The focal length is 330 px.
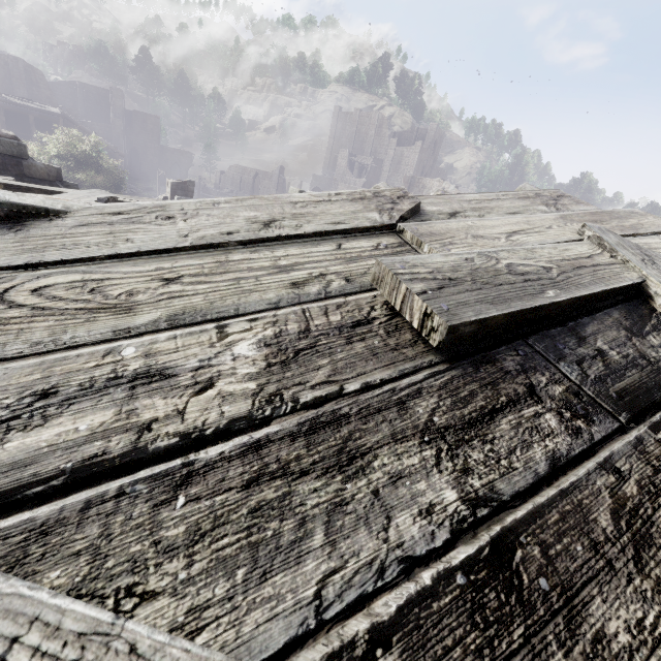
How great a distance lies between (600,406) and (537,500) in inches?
26.6

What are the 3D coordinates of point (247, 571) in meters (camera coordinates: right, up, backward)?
(-0.22, -0.62, -0.86)

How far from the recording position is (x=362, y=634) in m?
0.80

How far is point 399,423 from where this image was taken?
1.25 metres

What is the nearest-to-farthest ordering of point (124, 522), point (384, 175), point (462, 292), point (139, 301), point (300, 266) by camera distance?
point (124, 522) < point (139, 301) < point (462, 292) < point (300, 266) < point (384, 175)

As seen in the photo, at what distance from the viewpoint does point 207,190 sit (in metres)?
59.8

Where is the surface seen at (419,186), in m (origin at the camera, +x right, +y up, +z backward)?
(10.79, 17.40, -39.91)

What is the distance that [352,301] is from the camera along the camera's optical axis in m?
1.78

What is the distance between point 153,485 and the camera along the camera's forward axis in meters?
0.97

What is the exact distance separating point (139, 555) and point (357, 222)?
7.07 ft

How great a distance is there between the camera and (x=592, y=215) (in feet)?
11.6

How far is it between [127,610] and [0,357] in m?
1.01

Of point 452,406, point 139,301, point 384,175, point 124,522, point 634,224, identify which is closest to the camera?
point 124,522

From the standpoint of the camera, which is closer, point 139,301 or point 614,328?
point 139,301

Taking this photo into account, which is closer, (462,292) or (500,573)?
(500,573)

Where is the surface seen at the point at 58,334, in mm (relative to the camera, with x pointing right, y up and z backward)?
(-1084, -14, -1316)

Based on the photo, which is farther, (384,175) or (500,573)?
(384,175)

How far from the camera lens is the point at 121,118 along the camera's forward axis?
4938cm

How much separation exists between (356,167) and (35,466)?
7052cm

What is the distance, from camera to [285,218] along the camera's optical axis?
7.39 feet

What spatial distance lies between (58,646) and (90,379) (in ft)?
2.64

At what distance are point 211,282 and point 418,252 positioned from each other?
4.60 ft

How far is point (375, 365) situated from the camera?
4.79 feet
